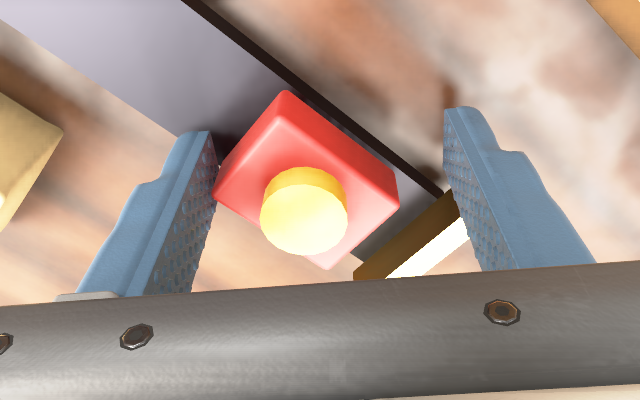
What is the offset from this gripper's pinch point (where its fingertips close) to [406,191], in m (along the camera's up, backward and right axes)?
(-0.014, -0.007, 0.026)

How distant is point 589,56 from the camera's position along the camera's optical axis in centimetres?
15.4

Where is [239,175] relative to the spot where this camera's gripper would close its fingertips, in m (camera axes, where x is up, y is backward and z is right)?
(-0.009, 0.018, -0.025)

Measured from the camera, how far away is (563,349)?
64mm

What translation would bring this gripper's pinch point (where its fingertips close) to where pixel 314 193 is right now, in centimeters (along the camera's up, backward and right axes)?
(-1.5, 2.7, -0.4)

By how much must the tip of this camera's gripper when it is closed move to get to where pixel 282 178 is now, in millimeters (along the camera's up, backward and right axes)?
(-10, 22, -13)

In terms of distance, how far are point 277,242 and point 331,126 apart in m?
0.04

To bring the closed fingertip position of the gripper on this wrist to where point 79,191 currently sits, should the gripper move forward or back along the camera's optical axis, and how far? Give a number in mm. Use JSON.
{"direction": "forward", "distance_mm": 23}

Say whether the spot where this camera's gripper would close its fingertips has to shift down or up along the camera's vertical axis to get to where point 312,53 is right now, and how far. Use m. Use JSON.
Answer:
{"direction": "up", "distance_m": 0.027}

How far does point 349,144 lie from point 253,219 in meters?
0.04

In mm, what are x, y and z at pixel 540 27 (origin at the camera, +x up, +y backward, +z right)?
(49, -150, 63)

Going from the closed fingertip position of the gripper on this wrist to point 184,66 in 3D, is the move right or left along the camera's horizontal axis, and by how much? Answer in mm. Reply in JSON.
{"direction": "left", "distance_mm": 41}

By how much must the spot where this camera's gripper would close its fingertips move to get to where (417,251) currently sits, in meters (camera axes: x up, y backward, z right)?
(-0.032, -0.001, 0.028)

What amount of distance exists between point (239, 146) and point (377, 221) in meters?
0.05

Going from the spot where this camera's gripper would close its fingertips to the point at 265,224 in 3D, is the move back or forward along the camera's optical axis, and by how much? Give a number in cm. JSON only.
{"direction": "back", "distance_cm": 2.1}

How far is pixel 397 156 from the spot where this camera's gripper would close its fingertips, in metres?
0.03

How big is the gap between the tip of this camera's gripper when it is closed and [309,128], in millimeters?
22

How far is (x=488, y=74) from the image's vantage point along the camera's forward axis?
158 mm

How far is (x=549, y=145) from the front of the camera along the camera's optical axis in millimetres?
171

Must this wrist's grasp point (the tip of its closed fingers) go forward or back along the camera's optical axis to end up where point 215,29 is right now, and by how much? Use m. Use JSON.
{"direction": "back", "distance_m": 0.020}
